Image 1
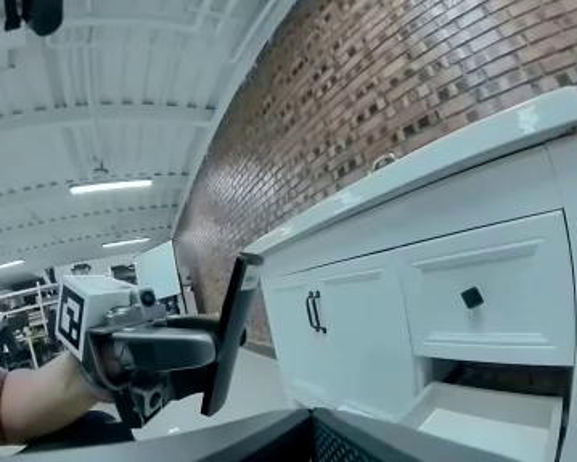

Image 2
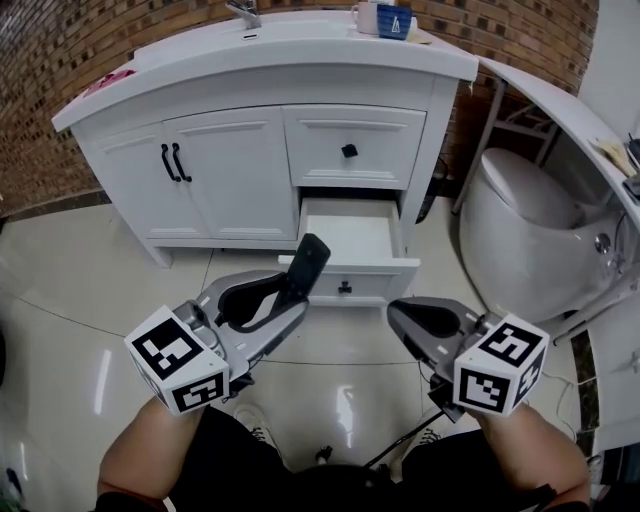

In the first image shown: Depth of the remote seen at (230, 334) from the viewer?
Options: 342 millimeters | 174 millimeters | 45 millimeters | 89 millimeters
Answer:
174 millimeters
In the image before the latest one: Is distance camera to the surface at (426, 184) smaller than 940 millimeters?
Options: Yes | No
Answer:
Yes
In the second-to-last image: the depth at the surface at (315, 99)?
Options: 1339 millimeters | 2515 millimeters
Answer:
1339 millimeters
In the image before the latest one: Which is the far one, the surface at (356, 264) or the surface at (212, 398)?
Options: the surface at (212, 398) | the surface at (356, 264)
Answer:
the surface at (356, 264)
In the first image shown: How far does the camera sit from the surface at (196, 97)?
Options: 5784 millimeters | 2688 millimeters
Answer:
2688 millimeters
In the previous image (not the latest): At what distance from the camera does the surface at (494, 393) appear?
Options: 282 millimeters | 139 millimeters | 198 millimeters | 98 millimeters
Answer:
282 millimeters
